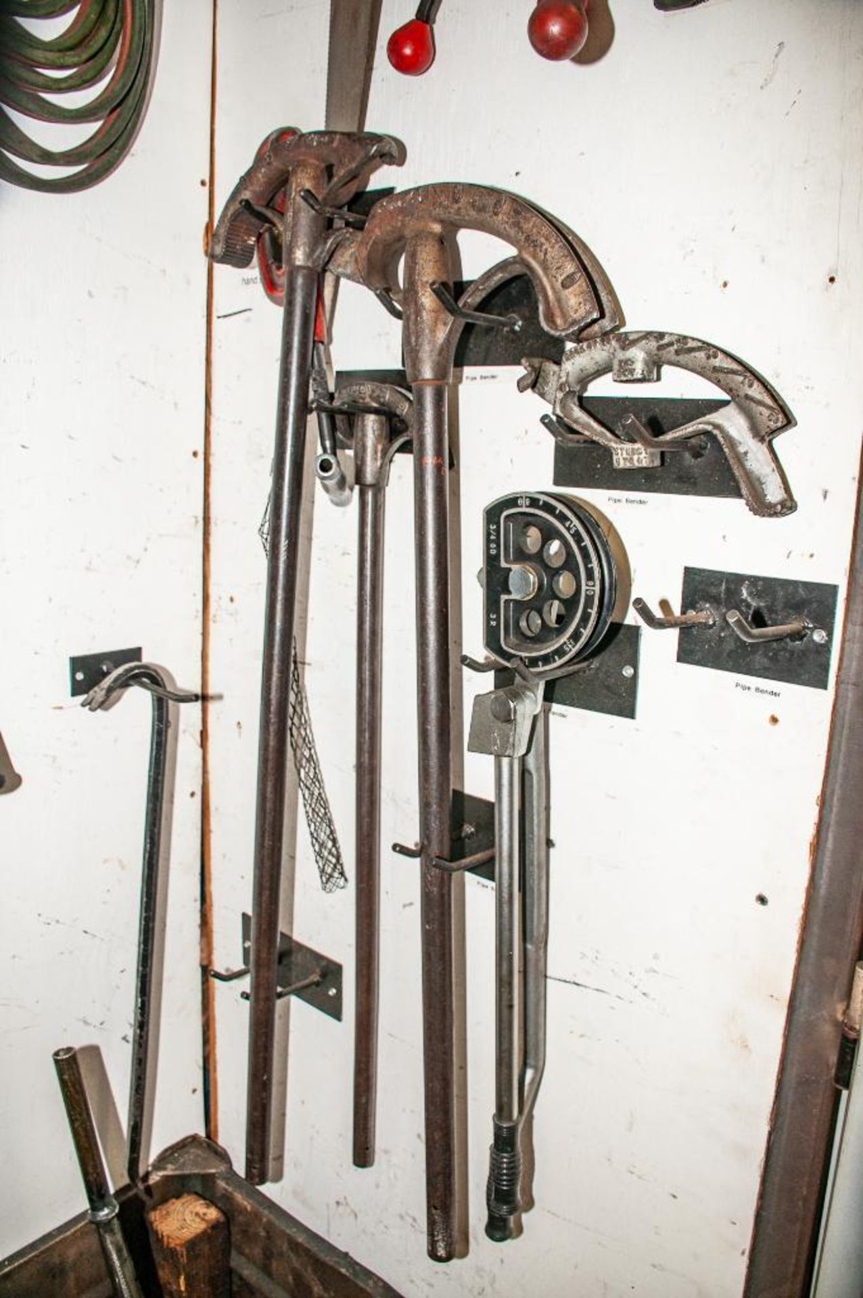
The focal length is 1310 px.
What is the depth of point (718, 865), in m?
1.336
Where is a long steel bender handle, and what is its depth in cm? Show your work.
Pixel: (515, 925)
Edges: (511, 1236), (519, 679)
Apparent size = sqrt((519 - 511)**2 + (1236 - 679)**2) = 557 px
True size ~ 59.4 cm
Distance = focal length * true size / apparent size = 1310 * 59.4 / 557 = 139.7 cm
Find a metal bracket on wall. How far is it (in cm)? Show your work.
Pixel: (753, 625)
Edges: (634, 604), (830, 640)
Apparent size = sqrt((830 - 634)**2 + (640 - 604)**2) = 199 px
True size ~ 19.3 cm
Distance = focal length * true size / apparent size = 1310 * 19.3 / 199 = 127.1 cm
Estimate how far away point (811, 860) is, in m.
1.269
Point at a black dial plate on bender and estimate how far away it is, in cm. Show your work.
Pixel: (545, 581)
Edges: (540, 493), (550, 670)
Apparent size = sqrt((550 - 540)**2 + (670 - 493)**2) = 177 px
True size ~ 17.7 cm
Distance = focal length * true size / apparent size = 1310 * 17.7 / 177 = 131.0 cm
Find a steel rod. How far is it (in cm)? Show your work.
Pixel: (276, 656)
Edges: (253, 1178), (308, 165)
Apparent size = sqrt((308 - 253)**2 + (1178 - 165)**2) = 1014 px
True size ~ 115.0 cm
Distance = focal length * true size / apparent size = 1310 * 115.0 / 1014 = 148.6 cm
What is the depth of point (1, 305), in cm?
150.2
